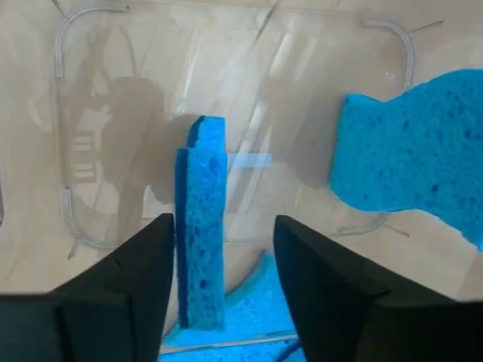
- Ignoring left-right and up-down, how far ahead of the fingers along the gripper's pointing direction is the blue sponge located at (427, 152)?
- 4.7 centimetres.
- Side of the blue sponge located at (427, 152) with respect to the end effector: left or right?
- Right.
